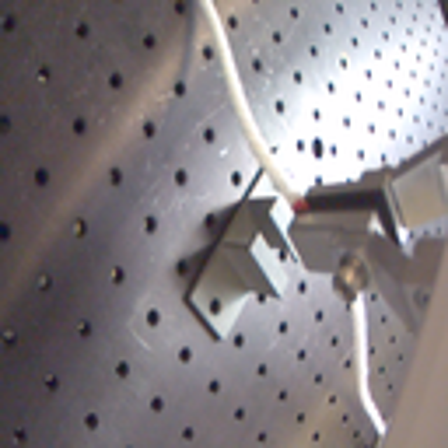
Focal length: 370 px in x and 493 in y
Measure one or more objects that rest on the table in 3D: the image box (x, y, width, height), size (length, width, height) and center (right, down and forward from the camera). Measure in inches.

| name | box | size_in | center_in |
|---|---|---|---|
| grey metal bracket | [189, 175, 105, 165] | [2.7, 1.3, 1.1] | [0.7, 0.6, 7.7] |

